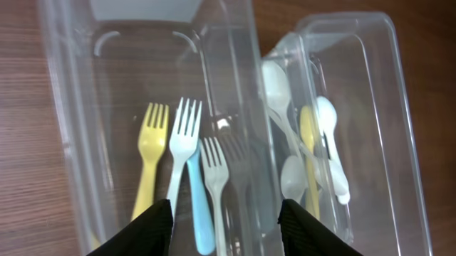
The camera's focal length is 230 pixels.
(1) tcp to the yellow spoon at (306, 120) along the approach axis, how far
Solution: 210 mm
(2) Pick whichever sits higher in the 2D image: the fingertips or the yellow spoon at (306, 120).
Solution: the yellow spoon at (306, 120)
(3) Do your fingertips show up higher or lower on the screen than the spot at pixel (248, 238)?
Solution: higher
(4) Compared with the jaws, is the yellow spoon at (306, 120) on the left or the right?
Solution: right
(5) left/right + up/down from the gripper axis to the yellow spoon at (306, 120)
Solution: 104 mm to the right and 53 mm down
